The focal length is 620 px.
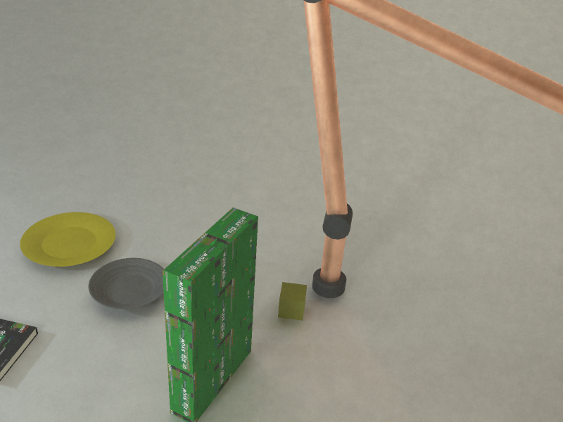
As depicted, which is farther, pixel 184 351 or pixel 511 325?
pixel 511 325

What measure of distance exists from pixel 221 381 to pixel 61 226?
626mm

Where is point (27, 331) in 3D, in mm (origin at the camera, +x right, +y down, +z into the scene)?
(-486, 231, 1190)

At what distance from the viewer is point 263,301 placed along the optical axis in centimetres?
133.0

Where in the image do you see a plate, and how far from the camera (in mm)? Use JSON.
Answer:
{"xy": [127, 283], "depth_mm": 1343}

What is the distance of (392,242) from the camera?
1539 mm

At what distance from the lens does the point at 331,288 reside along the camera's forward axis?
4.370 ft

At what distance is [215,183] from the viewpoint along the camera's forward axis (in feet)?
5.624

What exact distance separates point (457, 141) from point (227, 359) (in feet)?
4.042

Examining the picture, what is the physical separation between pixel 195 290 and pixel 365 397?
424 mm

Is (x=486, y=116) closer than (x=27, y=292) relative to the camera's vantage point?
No

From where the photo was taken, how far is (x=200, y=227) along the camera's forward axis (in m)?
1.538

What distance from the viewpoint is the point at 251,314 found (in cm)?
114.7

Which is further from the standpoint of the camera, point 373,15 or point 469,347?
point 469,347

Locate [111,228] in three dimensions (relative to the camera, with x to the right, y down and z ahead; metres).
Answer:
(-0.405, 0.041, 1.485)

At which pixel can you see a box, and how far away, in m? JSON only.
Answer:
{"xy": [210, 312], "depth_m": 0.975}

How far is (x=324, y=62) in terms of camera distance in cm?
108.0

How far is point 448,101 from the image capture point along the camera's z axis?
7.514 feet

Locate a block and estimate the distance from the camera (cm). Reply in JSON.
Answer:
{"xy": [292, 301], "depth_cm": 126.4}

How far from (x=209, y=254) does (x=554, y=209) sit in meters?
1.165
